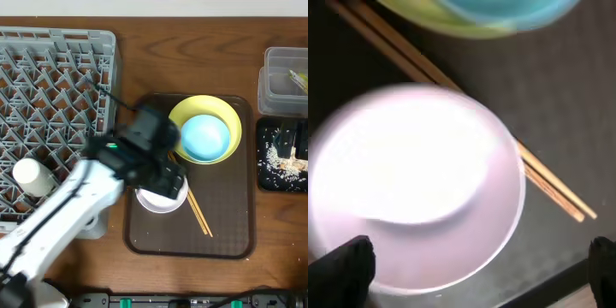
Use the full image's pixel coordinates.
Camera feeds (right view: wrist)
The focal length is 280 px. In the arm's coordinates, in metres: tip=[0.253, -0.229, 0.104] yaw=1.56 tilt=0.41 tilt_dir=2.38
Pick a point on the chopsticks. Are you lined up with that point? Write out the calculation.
Chopsticks: at (548, 181)
Spot straight below the gripper: (436, 183)
Offset right in the image ≈ 0.093 m
Offset up in the image ≈ -0.009 m
Image right, in the arm's axes = (cos(yaw), sin(yaw)) = (cos(1.56), sin(1.56)) = (0.011, 1.000)
Image up, in the arm's axes = (-sin(yaw), cos(yaw)) = (-1.000, 0.011)
Move = offset right × image right + offset up × image up = 0.093 × (0.011, 1.000) + (-0.009) × (-1.000, 0.011) = (0.010, 0.093) m
Goal = tip + move = (0.253, -0.229) + (0.010, 0.093) = (0.263, -0.136) m
Length of the move = √(0.010² + 0.093²) = 0.094 m
Lined up (within 0.02 m)? 0.094 ≥ 0.02, so no
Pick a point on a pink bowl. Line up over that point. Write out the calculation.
Pink bowl: at (411, 188)
Spot straight below the gripper: (436, 183)
Offset right in the image ≈ -0.016 m
Offset up in the image ≈ -0.002 m
Image right, in the arm's axes = (cos(yaw), sin(yaw)) = (cos(1.56), sin(1.56)) = (0.011, 1.000)
Image up, in the arm's axes = (-sin(yaw), cos(yaw)) = (-1.000, 0.011)
Move = offset right × image right + offset up × image up = -0.016 × (0.011, 1.000) + (-0.002) × (-1.000, 0.011) = (0.002, -0.016) m
Goal = tip + move = (0.253, -0.229) + (0.002, -0.016) = (0.255, -0.245) m
Length of the move = √(0.002² + (-0.016)²) = 0.016 m
Already lined up (within 0.02 m)? 0.016 < 0.02, so yes
